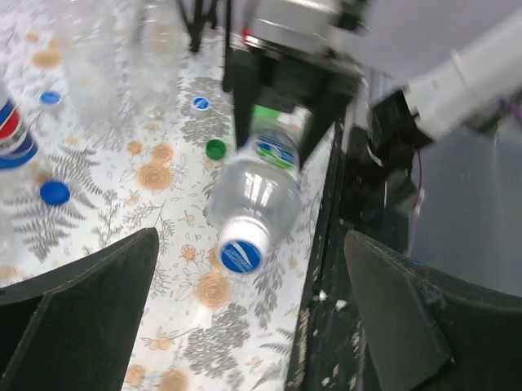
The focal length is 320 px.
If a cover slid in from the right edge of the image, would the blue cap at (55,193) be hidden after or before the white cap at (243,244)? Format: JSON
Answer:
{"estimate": "after"}
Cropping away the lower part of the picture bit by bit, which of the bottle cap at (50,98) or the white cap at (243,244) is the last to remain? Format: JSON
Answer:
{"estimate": "the bottle cap"}
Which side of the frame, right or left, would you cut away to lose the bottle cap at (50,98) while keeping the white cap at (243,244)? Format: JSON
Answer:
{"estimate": "left"}
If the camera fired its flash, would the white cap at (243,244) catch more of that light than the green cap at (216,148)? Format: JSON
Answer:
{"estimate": "yes"}
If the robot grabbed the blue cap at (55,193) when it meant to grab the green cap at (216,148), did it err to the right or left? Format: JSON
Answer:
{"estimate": "left"}
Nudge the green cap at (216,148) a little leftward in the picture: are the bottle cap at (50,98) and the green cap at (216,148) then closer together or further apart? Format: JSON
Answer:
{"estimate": "closer together"}
